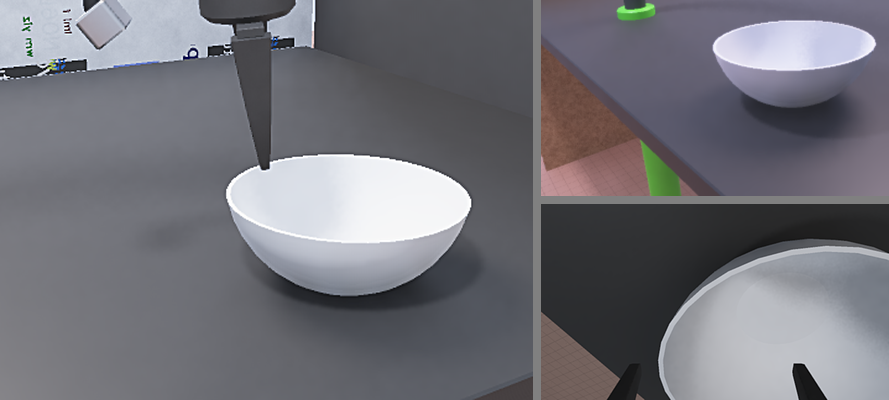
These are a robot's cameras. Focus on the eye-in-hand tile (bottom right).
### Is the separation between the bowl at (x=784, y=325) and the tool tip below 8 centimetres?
no

